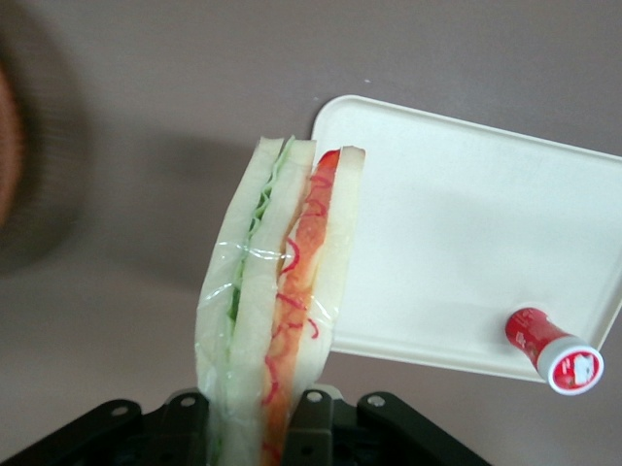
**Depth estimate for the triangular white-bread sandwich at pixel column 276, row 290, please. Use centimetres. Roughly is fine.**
Around 13 centimetres

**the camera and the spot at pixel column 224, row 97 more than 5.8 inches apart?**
Yes

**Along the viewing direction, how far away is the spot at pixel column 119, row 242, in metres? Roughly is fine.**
Around 0.39 metres

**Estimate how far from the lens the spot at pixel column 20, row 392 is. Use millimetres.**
Around 434 millimetres

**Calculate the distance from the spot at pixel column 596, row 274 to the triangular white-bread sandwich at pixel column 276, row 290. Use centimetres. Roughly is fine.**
Around 43 centimetres

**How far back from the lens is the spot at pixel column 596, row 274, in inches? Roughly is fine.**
Around 16 inches

